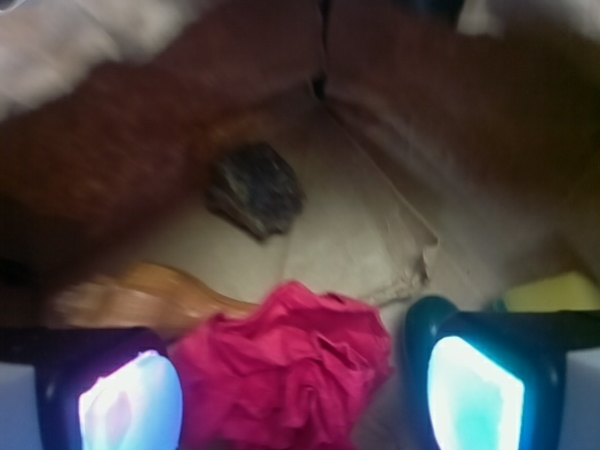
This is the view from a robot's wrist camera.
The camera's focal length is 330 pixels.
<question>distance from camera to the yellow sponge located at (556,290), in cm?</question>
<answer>about 11.0 cm</answer>
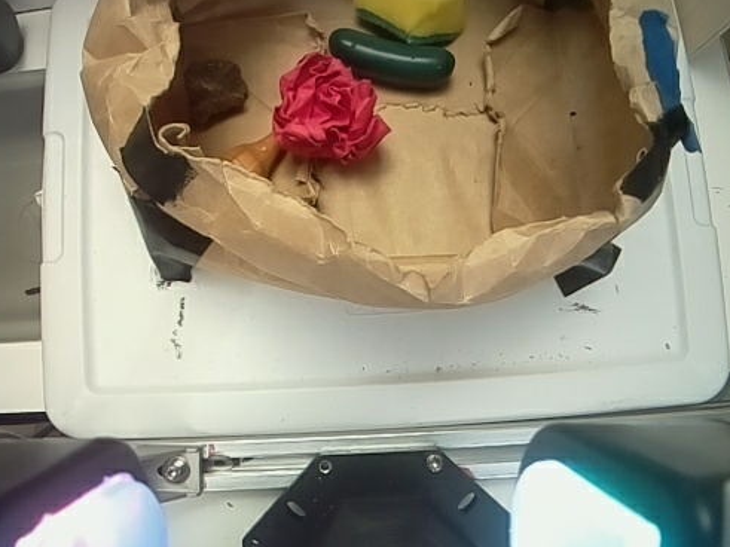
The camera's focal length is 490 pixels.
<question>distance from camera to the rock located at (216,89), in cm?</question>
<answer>about 27.4 cm</answer>
